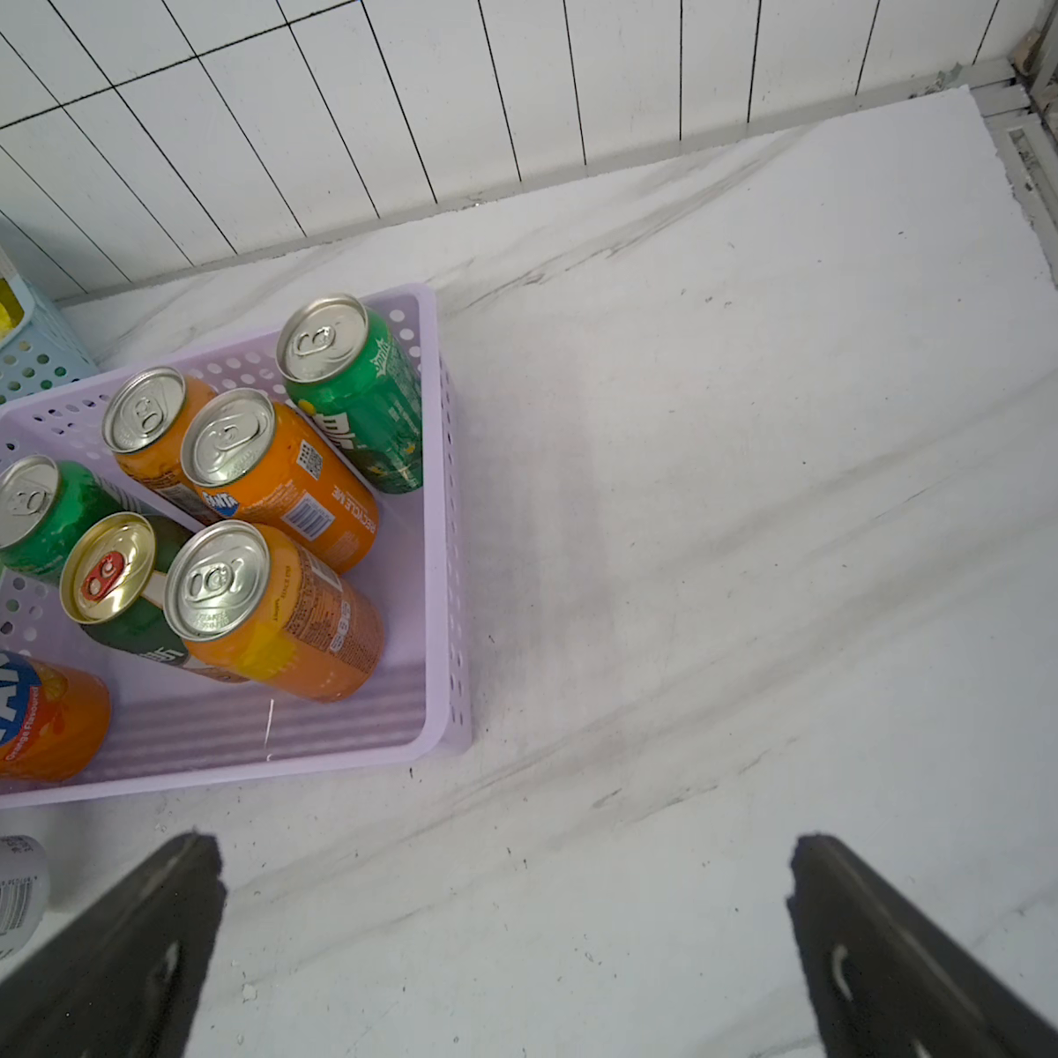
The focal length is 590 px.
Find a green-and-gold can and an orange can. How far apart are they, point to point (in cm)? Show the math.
Green-and-gold can: at (353, 383), depth ~ 30.9 cm
Orange can: at (259, 460), depth ~ 29.3 cm
Gap in the image plane ~ 5.8 cm
Depth gap = 30.9 - 29.3 = 1.6 cm
Total distance = sqrt(gap in the image plane**2 + depth gap**2) = sqrt(5.8**2 + 1.6**2) = 6.0 cm
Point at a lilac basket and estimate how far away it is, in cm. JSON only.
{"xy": [195, 733], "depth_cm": 37.4}
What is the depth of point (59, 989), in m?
0.06
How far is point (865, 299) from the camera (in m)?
0.37
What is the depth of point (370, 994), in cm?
29.2
